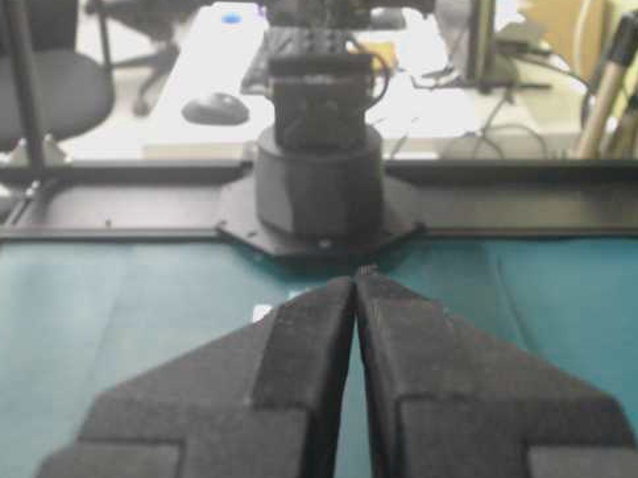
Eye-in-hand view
How much distance separates the camera from point column 568, row 8, in meters?
Answer: 2.76 m
What's the distance to point column 63, row 7 from the camera position, in meters?
Answer: 1.94 m
What's the depth of point column 543, row 279 in this frame, in meters?
Answer: 0.68 m
Estimate depth: point column 624, row 203. Use meters.
Answer: 0.82 m
Distance from camera: which is greater, point column 599, row 362 or point column 57, row 44?
Answer: point column 57, row 44
Give me the direct distance from point column 63, row 7 to point column 57, row 44. Use meters.
Answer: 0.08 m
Distance of point column 214, row 49 from the lens, in meters?
Answer: 1.76 m
